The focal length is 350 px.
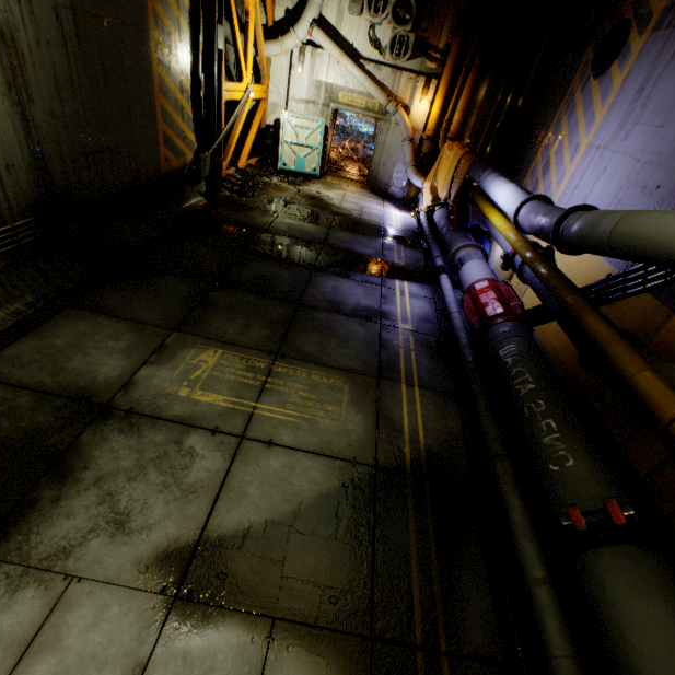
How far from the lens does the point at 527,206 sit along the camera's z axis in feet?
18.6

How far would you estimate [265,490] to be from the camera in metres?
3.38

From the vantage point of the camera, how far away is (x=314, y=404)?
4410 mm

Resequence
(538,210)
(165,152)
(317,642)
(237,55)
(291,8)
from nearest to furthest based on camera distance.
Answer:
(317,642) → (538,210) → (165,152) → (237,55) → (291,8)

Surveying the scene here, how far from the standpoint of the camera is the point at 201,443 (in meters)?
3.65

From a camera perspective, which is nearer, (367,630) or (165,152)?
(367,630)

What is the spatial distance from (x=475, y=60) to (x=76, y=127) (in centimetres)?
1212

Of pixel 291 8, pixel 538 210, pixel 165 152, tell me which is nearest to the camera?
pixel 538 210

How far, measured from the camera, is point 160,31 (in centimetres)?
655

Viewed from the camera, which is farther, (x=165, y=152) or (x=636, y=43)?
(x=165, y=152)

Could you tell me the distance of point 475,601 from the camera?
296 cm

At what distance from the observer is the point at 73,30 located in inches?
190

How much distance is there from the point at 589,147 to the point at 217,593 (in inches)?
339

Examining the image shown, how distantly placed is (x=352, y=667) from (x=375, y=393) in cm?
285

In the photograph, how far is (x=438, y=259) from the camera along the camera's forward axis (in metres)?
8.72

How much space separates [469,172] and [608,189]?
167 inches

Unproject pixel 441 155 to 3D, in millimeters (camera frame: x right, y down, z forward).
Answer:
(3614, -6297, 12222)

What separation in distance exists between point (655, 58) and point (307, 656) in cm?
866

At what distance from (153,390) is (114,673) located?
8.25 feet

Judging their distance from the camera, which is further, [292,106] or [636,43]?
[292,106]

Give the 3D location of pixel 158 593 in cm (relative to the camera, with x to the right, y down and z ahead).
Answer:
(-133, 190, 258)

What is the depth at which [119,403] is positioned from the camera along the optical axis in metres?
3.84

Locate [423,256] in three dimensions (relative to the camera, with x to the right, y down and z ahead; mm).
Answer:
(2361, -2198, 9572)
